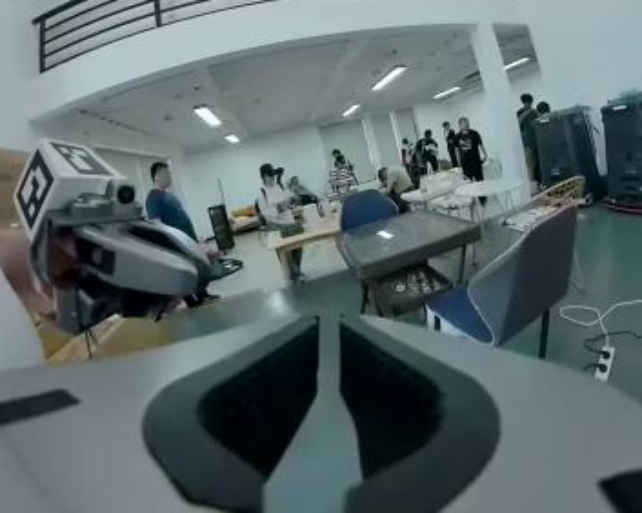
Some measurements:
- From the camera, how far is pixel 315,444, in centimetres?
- 125.8 centimetres
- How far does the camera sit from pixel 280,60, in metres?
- 2.997 metres
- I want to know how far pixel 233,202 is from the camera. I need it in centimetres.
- 600.9 centimetres
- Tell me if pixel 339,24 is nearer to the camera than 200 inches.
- Yep
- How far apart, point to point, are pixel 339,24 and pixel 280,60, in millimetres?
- 1171 millimetres
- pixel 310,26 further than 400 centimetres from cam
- Nope
